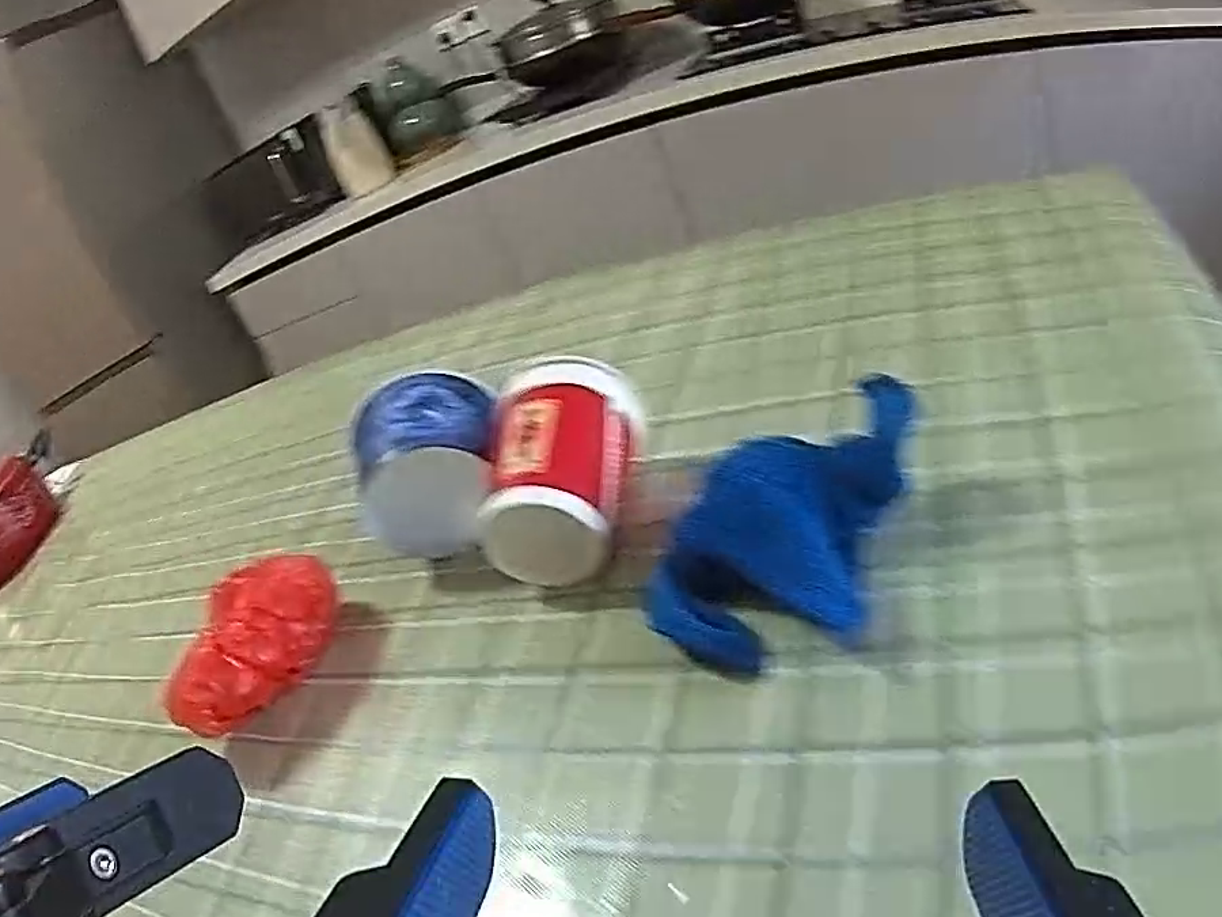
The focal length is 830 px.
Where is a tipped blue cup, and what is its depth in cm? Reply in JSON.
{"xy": [420, 455], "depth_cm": 33.3}
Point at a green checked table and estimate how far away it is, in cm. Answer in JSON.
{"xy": [1126, 591], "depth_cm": 25.0}
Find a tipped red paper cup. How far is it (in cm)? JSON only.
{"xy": [562, 476], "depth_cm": 31.0}
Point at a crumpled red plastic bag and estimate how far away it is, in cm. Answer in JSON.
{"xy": [257, 639], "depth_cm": 30.9}
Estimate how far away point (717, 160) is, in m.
1.48
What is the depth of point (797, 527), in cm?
26.9
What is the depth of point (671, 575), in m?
0.29
